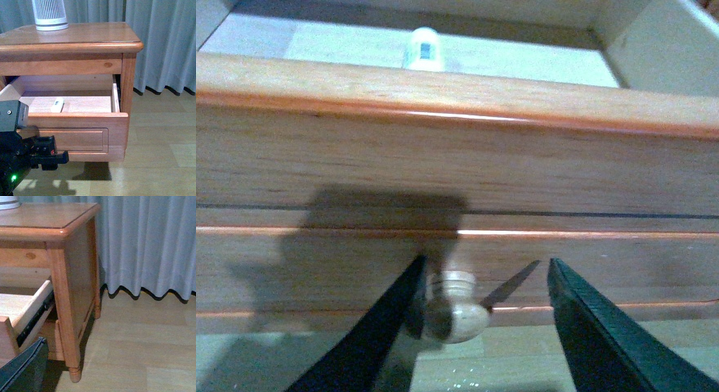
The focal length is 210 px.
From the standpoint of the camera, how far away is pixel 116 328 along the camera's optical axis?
0.94 metres

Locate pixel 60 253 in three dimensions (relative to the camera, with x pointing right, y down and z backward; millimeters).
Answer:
(-77, -84, -451)

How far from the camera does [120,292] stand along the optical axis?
121.2 cm

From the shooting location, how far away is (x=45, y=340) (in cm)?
10.0

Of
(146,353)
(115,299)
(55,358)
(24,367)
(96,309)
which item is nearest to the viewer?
(24,367)

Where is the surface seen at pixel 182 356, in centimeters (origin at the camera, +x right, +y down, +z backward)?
(32.2, 23.9, -77.9)

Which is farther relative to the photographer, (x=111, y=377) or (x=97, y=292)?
(x=97, y=292)

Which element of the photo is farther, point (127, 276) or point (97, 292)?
point (127, 276)

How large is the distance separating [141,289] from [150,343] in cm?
45.4

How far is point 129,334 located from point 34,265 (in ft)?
1.84

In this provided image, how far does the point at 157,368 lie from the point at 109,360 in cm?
17.8

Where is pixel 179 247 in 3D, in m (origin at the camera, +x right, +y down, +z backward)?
(0.382, -0.220, -0.972)

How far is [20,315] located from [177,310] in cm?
84.2

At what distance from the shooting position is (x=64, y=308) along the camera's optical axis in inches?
20.62

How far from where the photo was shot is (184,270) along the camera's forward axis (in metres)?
1.02

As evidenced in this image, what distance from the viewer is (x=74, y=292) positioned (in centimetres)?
55.4

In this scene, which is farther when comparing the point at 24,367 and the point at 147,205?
the point at 147,205

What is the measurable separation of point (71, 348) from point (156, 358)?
1.188 feet

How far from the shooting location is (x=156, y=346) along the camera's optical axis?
2.727ft

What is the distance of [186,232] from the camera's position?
92.7cm

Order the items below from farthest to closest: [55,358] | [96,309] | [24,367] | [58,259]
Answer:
[96,309]
[55,358]
[58,259]
[24,367]

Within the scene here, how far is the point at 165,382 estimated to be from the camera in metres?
0.68

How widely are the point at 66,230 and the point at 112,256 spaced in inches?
24.27
